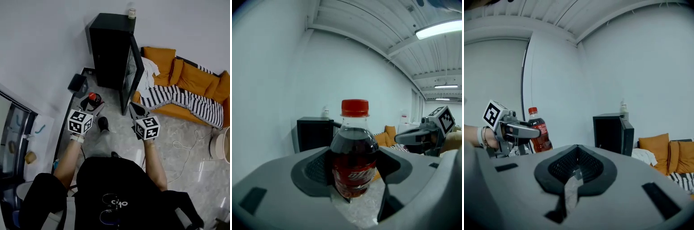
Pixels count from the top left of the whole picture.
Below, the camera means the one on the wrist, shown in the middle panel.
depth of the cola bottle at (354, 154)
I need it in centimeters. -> About 8.0 centimeters
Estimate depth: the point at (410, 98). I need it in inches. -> About 88.2 inches
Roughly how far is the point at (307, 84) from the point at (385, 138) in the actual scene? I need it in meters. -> About 1.897 meters
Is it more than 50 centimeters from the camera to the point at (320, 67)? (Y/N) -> Y
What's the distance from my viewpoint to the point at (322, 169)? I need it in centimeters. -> About 8.2 centimeters
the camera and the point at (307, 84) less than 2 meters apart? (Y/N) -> Y
